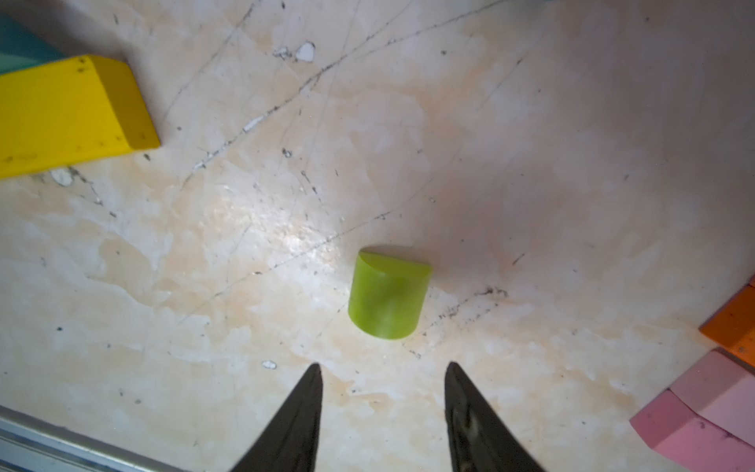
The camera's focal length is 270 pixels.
**Supposing the image were spun a quarter turn four times, would the pink block seen at (680,435) lie to the right or left of the lime-green stub?**
right

**If a laser dot intended for the lime-green stub fell on the pink block seen at (680,435), would the dot be off to the left or right of where it should be?**
right

**Sweeping your gaze down the frame from its upper edge, which would you notice first, the pink block seen at (680,435) or the lime-green stub?**
the lime-green stub

**Reading the image from its top edge downward, does the pink block seen at (680,435) come before the lime-green stub?**
no

